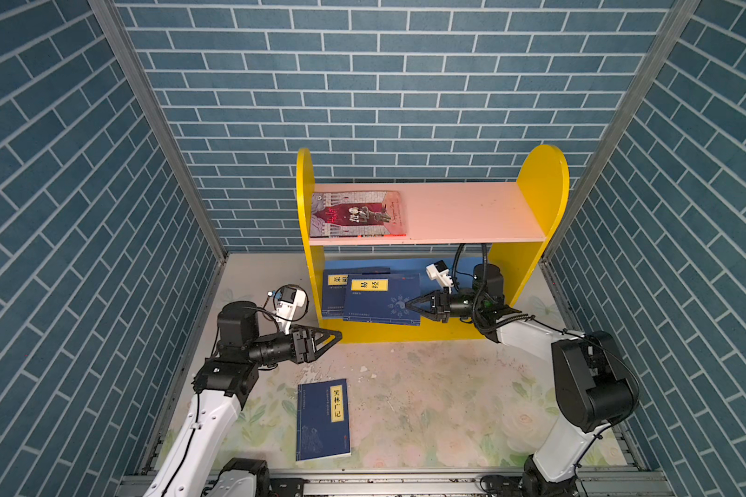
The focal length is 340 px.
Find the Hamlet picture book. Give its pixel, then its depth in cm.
(345, 214), 73.8 cm
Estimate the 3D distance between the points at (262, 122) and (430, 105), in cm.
44.9
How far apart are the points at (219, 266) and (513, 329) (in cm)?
106.3
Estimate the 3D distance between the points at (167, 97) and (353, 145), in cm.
48.9
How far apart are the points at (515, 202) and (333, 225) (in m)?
0.42
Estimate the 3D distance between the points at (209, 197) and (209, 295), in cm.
33.4
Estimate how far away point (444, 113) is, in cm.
89.9
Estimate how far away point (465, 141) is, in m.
0.96
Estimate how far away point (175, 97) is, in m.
0.88
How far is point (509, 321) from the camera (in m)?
0.67
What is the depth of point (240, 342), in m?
0.57
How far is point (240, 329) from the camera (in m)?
0.57
